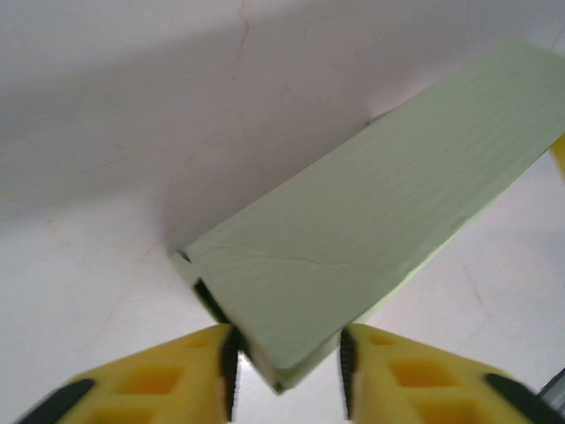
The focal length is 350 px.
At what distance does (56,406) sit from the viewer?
0.056 meters

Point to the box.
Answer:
(371, 230)

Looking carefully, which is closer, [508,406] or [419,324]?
[508,406]

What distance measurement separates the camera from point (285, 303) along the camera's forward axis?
90 mm

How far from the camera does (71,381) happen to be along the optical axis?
0.210 feet

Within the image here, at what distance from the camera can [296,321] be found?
87 mm

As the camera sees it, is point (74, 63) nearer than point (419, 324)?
Yes

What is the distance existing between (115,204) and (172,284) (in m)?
0.050

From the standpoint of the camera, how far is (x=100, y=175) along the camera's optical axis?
16.6 centimetres

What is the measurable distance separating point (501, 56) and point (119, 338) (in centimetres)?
20.6

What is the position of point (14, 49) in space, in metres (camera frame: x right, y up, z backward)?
(-0.118, 0.071, -0.151)

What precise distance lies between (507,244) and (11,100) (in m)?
0.345

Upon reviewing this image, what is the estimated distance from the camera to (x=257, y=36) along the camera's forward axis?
0.644 ft

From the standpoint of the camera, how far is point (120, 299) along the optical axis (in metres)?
0.170

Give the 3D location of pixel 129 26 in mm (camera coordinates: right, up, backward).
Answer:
(-76, 91, -169)

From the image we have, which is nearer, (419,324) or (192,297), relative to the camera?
(192,297)

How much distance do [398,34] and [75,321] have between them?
26.0 cm

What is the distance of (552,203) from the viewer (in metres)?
0.312
